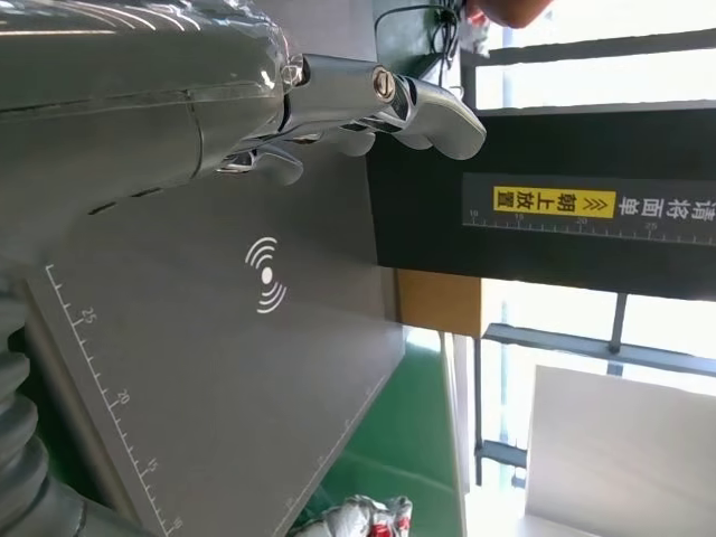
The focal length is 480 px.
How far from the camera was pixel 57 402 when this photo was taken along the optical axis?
8.65 inches

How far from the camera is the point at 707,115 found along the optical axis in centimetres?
31.8

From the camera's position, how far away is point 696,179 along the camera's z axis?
332 mm

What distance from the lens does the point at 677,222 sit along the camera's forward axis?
346 millimetres

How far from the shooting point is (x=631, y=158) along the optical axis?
34.7 cm

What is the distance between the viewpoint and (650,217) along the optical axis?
1.159ft

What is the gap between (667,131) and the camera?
0.331 m

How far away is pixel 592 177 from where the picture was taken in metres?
0.363
